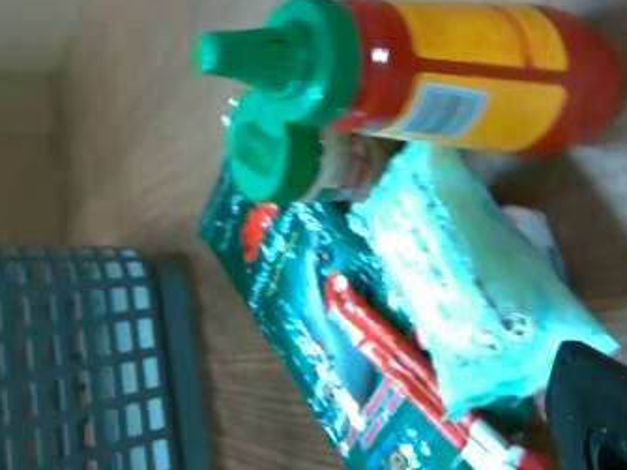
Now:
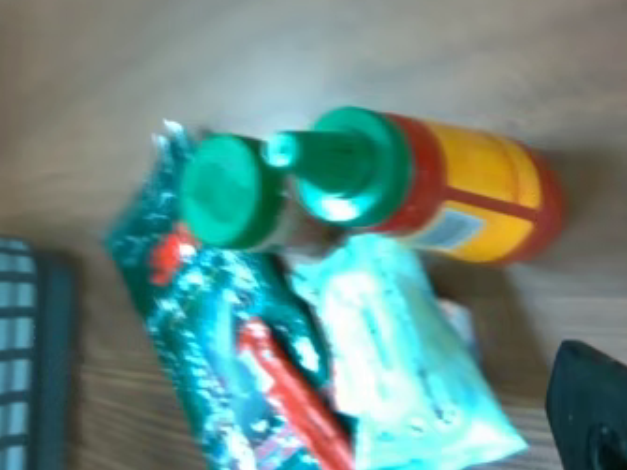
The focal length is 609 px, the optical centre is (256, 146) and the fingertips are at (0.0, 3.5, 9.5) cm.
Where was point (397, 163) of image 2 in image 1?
[339, 41]
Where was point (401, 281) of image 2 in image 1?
[443, 191]
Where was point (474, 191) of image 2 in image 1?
[461, 60]
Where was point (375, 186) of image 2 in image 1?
[320, 72]
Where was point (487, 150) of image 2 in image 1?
[477, 14]
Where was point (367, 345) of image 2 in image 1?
[420, 265]
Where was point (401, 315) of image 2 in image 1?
[447, 226]
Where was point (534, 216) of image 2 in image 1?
[561, 78]
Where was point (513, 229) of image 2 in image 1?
[536, 98]
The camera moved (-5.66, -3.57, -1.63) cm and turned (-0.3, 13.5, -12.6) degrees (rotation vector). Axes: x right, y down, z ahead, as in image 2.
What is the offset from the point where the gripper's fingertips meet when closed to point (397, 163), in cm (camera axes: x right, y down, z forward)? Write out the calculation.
In image 1: (339, 41)
Lens distortion: small
Without the rotation = (339, 41) rotated by (0.3, -13.5, 12.6) degrees = (217, 43)
Parallax in x = 217 - 397 = -180 px
Pixels from centre = 217 - 256 = -39 px
Depth = (focal length · move right - pixels from centre · move ahead) / parallax = (609 · (-5.66) - (-39) · (-1.63)) / (-180) = (-3446.94 - 63.57) / (-180) = -3510.51 / (-180) = 19.5 cm
Right of the camera = (x - centre x) · depth / focal length = (397 - 256) · 19.5 / 609 = 4.5 cm
Down from the camera = (y - centre y) · depth / focal length = (163 - 146) · 19.5 / 609 = 0.5 cm
Offset = (right, down, depth) - fingertips = (4.5, 0.5, 19.5) - (0.0, 3.5, 9.5) = (4.5, -3.0, 10.0) cm
Between the fingers? no
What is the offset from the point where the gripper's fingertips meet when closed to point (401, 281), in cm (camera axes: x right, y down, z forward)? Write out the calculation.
In image 1: (443, 191)
Lens distortion: small
Without the rotation = (443, 191) rotated by (0.3, -13.5, 12.6) degrees = (282, 209)
Parallax in x = 282 - 401 = -119 px
Pixels from centre = 282 - 256 = 26 px
Depth = (focal length · move right - pixels from centre · move ahead) / parallax = (609 · (-5.66) - 26 · (-1.63)) / (-119) = (-3446.94 - (-42.38)) / (-119) = -3404.56 / (-119) = 28.6 cm
Right of the camera = (x - centre x) · depth / focal length = (401 - 256) · 28.6 / 609 = 6.8 cm
Down from the camera = (y - centre y) · depth / focal length = (281 - 146) · 28.6 / 609 = 6.3 cm
Offset = (right, down, depth) - fingertips = (6.8, 6.3, 28.6) - (0.0, 3.5, 9.5) = (6.8, 2.8, 19.1) cm
Between the fingers? no
